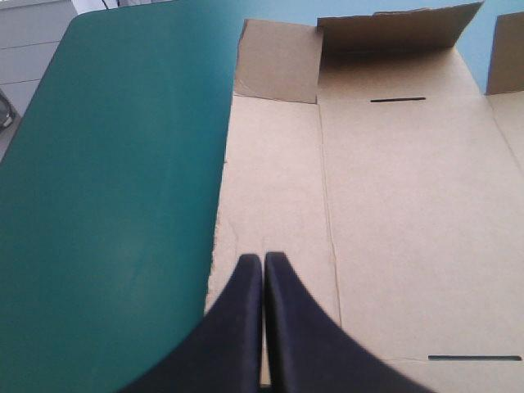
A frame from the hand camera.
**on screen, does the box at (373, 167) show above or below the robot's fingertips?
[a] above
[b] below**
[a]

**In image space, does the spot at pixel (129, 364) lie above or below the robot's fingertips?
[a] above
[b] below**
[b]

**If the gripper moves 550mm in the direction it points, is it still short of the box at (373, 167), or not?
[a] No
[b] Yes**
[a]

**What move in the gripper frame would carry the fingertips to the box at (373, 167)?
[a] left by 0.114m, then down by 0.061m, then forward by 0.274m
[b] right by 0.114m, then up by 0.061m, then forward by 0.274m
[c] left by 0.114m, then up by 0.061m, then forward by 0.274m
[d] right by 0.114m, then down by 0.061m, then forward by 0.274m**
[d]

